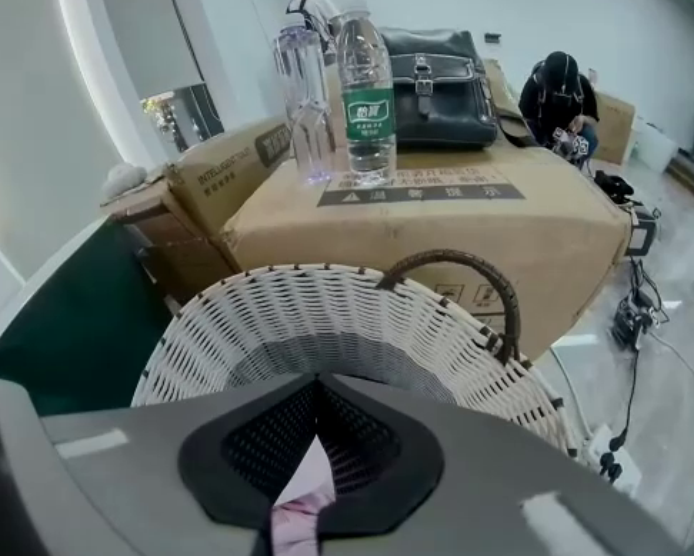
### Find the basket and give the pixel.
(290, 312)

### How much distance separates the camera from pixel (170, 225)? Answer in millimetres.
404 millimeters.

